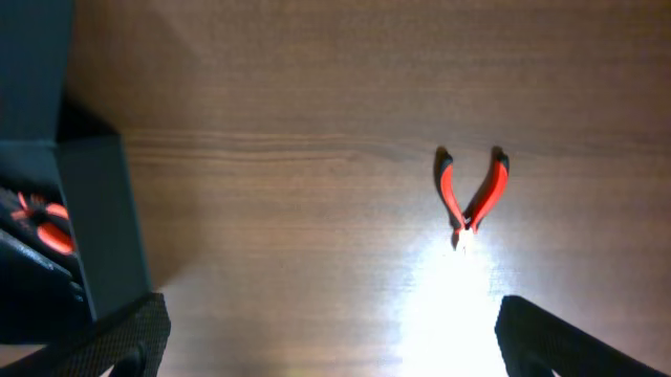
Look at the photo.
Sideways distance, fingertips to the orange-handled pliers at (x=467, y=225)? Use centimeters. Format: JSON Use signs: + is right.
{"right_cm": 13.7}

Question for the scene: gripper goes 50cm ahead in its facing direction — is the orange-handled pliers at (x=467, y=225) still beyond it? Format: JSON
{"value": false}

